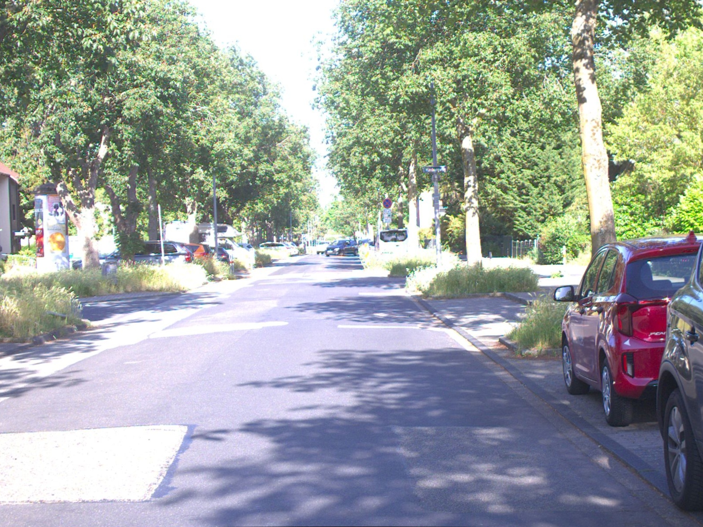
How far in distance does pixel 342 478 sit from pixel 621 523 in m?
2.08

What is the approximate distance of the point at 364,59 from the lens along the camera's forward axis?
126 ft

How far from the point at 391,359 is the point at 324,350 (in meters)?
1.47

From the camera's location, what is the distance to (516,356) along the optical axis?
1906 cm

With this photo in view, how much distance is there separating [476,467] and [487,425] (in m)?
2.45

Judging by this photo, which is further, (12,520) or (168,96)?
(168,96)

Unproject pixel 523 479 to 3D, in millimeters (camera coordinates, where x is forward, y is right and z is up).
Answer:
(9660, 1100, -1374)

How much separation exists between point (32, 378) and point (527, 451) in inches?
335

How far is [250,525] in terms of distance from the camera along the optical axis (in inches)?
316

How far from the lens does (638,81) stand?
36.5 meters

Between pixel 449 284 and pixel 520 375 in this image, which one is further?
pixel 449 284

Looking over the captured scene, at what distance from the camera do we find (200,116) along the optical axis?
57572 mm

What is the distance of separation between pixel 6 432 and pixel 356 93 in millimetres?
26549

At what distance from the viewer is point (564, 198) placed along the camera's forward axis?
75000mm

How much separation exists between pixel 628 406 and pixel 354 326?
14.7 metres

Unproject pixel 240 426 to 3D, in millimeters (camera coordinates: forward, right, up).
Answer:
(12321, -905, -1322)

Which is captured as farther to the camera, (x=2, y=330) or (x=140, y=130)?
(x=140, y=130)

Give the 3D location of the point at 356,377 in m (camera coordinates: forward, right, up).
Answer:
(16.52, 0.05, -1.25)

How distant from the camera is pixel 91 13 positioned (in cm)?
2560

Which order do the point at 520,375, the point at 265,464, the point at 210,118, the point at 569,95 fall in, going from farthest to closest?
the point at 210,118, the point at 569,95, the point at 520,375, the point at 265,464

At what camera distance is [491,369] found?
690 inches

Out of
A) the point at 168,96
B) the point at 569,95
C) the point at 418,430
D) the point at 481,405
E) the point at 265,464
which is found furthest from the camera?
the point at 168,96

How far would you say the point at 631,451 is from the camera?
35.5 feet
